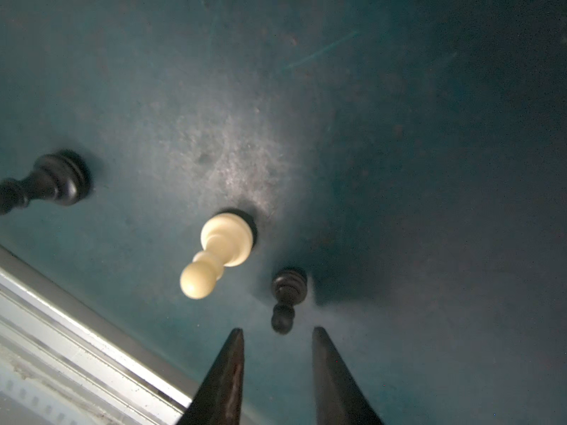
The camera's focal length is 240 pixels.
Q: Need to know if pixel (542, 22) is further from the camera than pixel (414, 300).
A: no
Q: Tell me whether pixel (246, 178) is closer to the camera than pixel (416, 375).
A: yes
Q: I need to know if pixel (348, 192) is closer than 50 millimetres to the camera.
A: no
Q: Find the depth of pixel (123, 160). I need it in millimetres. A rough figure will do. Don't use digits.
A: ninety-eight millimetres
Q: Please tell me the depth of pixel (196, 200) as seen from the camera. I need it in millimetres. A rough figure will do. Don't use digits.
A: one hundred millimetres
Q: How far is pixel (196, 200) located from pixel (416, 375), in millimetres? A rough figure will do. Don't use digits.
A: one hundred twenty-seven millimetres
